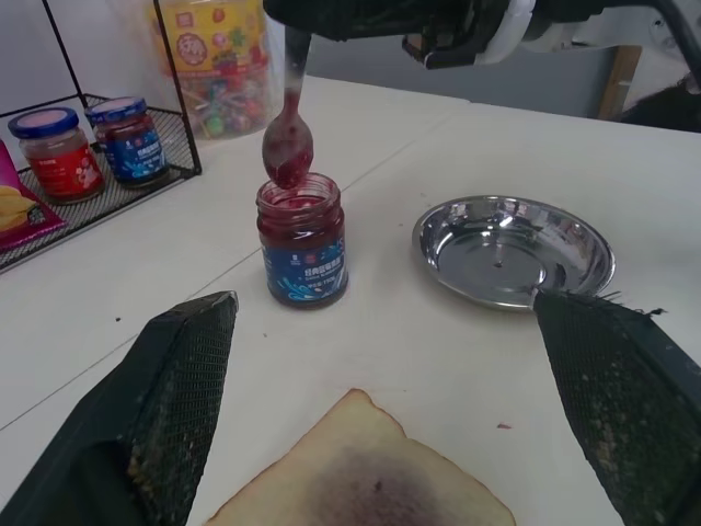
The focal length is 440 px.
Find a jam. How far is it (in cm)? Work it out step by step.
Position in the image: (300, 218)
Endpoints: (263, 249), (343, 235)
Apparent span = sqrt((343 - 263)**2 + (249 - 235)**2) = 81 px
Real span ~ 5.1 cm
Distance from the camera = focal length * real span / apparent span = 440 * 5.1 / 81 = 27.7 cm
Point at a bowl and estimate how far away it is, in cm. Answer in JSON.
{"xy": [497, 249], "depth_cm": 33.9}
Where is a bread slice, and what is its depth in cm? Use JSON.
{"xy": [354, 471], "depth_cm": 19.6}
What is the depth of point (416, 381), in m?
0.25
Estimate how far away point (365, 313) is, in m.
0.29
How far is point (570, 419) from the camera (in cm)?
8.7
